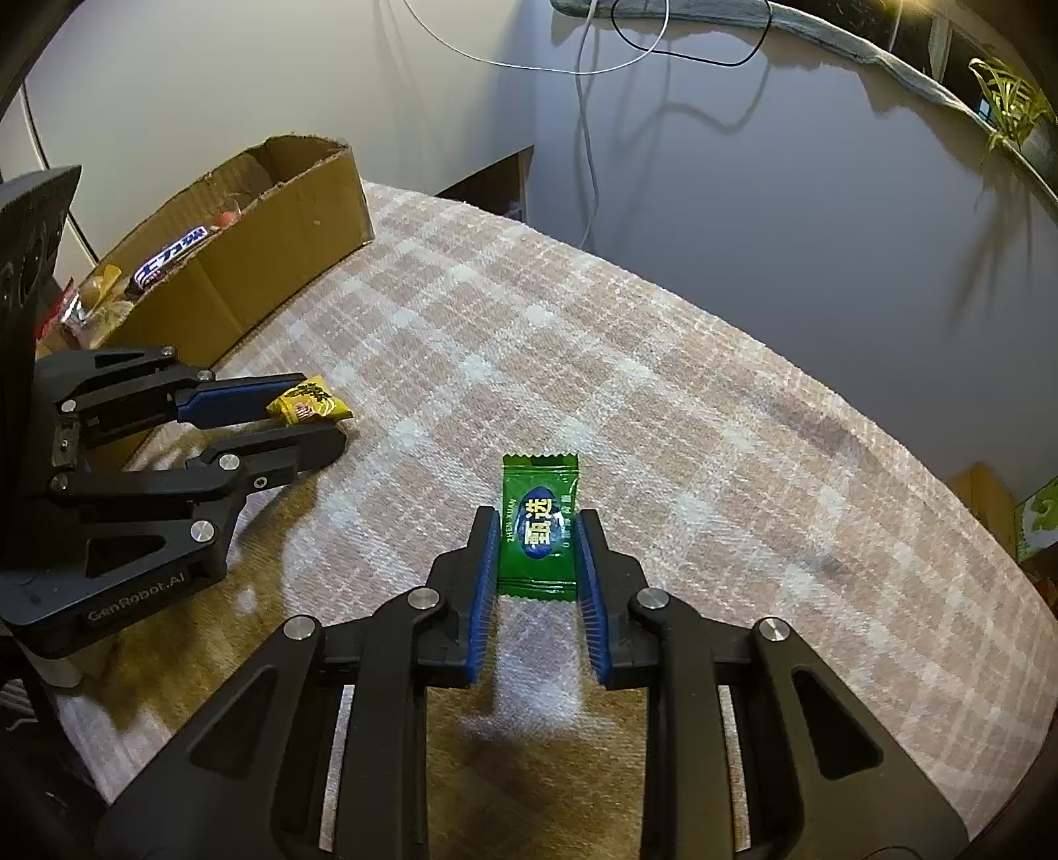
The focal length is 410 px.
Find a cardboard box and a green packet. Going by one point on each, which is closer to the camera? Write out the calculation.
Cardboard box: pixel (295, 189), depth ≈ 15.5 cm
Green packet: pixel (537, 485), depth ≈ 12.8 cm
Depths: 12.8 < 15.5
Closer: green packet
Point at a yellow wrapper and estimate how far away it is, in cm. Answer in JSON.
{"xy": [310, 401], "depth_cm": 13.6}
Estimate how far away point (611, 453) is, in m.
0.141
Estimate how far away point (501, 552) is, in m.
0.118
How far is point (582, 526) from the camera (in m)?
0.110
